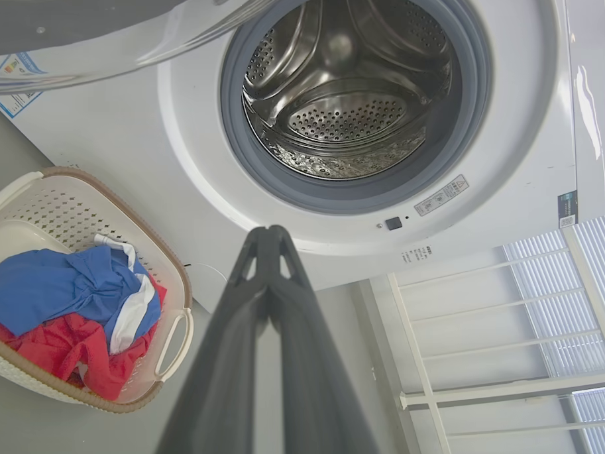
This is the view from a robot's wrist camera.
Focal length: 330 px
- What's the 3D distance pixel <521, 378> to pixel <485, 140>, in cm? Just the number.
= 201.2
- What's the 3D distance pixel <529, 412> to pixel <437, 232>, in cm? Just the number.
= 192.3
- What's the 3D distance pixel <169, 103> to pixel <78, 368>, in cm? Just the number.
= 37.3
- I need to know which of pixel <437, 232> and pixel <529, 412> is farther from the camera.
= pixel <529, 412>
